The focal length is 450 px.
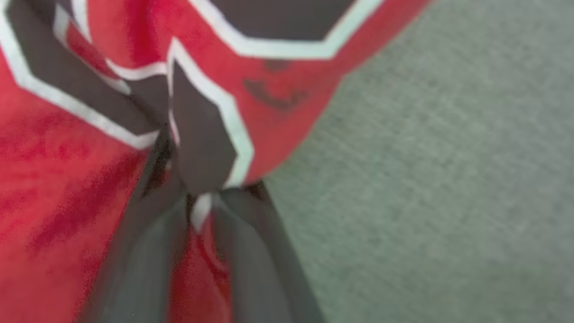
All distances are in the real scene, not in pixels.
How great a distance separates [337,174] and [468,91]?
0.125ft

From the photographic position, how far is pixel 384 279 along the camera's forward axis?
123mm

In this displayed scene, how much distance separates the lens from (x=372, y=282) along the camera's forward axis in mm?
123

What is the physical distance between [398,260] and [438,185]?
21 mm

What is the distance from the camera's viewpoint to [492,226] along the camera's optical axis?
0.13 m

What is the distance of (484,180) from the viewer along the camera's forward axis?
0.12m

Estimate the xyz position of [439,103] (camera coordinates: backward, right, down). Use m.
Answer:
(-0.117, 0.037, -0.015)

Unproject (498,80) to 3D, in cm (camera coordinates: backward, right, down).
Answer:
(-11.9, 5.2, -2.0)

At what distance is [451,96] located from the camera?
11.7 cm

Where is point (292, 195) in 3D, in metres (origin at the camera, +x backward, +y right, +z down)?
(-0.114, 0.001, 0.008)

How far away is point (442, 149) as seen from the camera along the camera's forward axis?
0.12 meters

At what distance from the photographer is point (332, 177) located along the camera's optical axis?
0.12 meters

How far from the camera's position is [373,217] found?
0.390 ft

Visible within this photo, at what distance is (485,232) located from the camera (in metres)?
0.12
